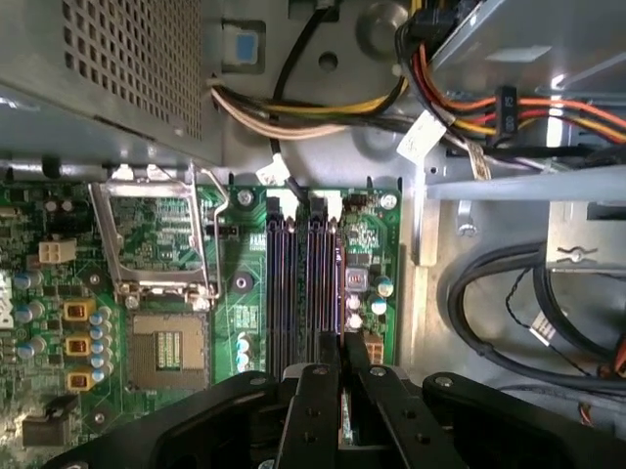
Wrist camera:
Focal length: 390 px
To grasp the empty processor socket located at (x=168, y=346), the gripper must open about 3.8cm.
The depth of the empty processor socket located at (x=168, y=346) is 20.1cm.
